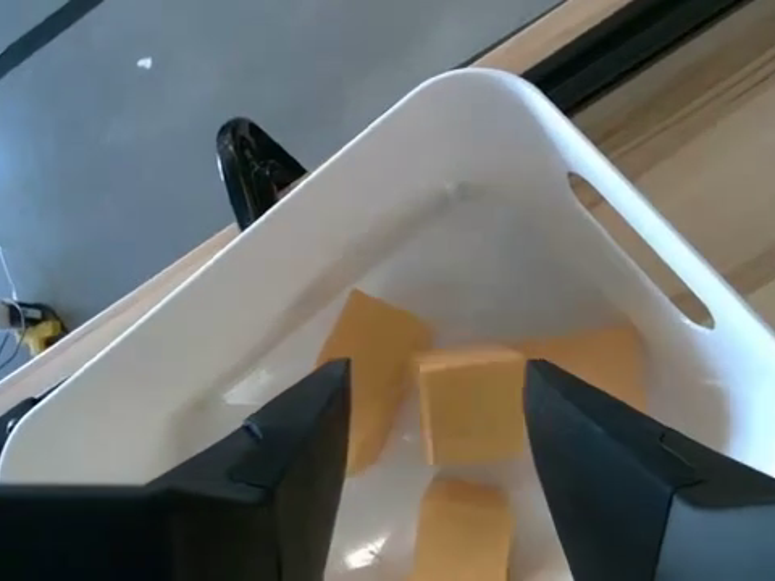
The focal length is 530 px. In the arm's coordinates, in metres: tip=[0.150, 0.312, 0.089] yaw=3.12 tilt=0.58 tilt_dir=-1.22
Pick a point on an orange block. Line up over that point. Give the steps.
Orange block: at (473, 402)
Going straight down, the gripper lands at: (475, 389)
Error right in the picture ~ -0.001 m
Error up in the picture ~ -0.004 m
Picture right, in the arm's axes = (cos(yaw), sin(yaw)) = (cos(3.12), sin(3.12)) = (-1.000, 0.022)
Picture up, in the arm's axes = (-sin(yaw), cos(yaw)) = (-0.022, -1.000)
Move = error right * picture right + error up * picture up = -0.001 * (-1.000, 0.022) + (-0.004) * (-0.022, -1.000) = (0.001, 0.004) m
Goal = tip + move = (0.150, 0.312) + (0.001, 0.004) = (0.151, 0.316) m
Length of the move = sqrt(0.001**2 + 0.004**2) = 0.004 m
Lined up before moving (within 0.02 m)? 0.004 < 0.02, so yes
